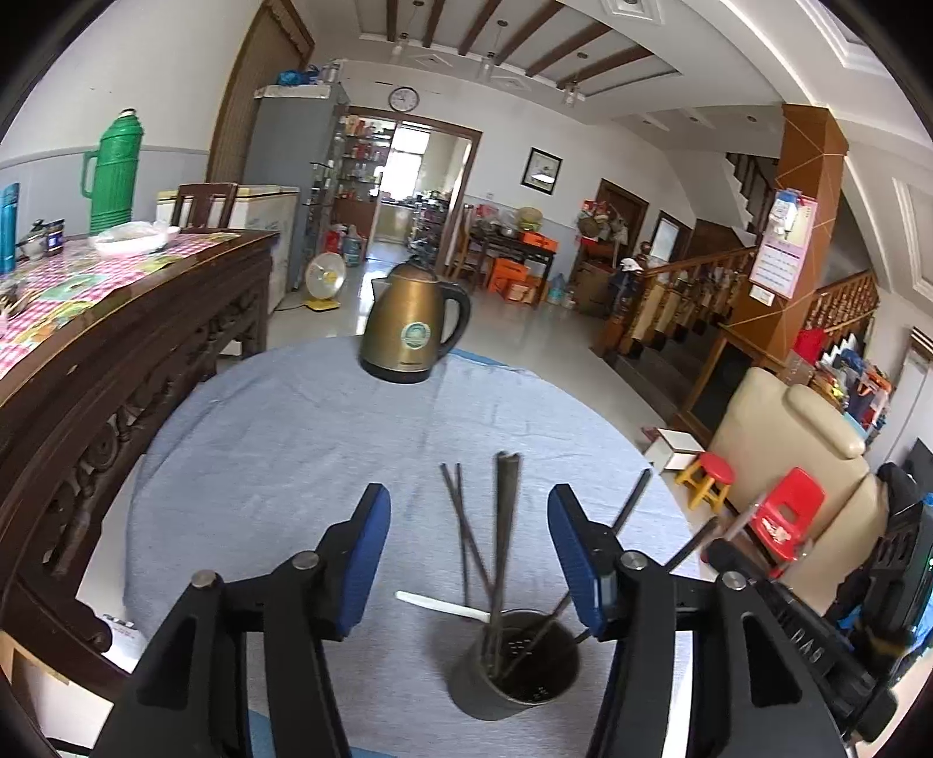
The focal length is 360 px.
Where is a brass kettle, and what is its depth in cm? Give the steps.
Position in the image: (403, 346)
Edge pixels: (405, 382), (427, 269)
Size in the image = √((427 − 405)² + (382 − 269)²) = 115 px
True size ≈ 21.6 cm
Distance = focal length × true size / size in the image = 360 × 21.6 / 115 = 67.6 cm
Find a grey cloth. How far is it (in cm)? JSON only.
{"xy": [270, 453], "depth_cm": 42.5}
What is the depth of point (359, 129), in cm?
333.4
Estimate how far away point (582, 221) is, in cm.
439.7
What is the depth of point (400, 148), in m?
3.720
